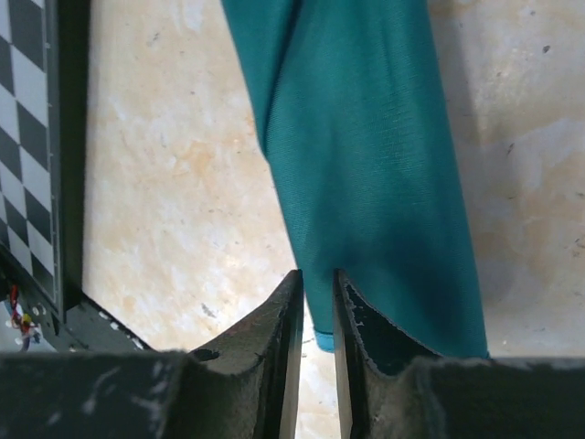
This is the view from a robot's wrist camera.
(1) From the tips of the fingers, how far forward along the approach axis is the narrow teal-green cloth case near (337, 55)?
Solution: 4.8 centimeters
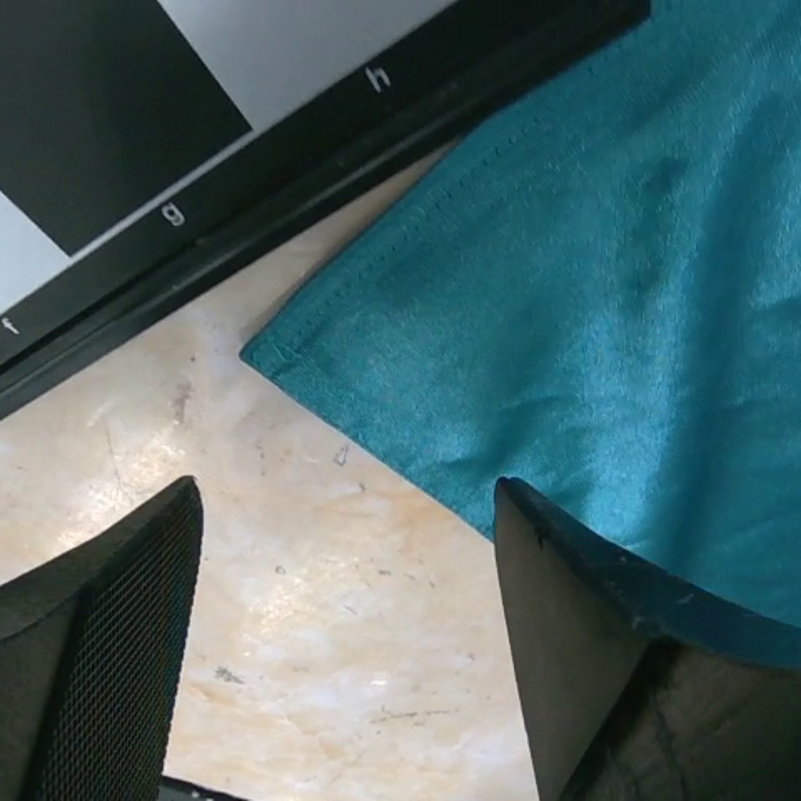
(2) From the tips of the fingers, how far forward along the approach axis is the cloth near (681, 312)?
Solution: 2.6 centimeters
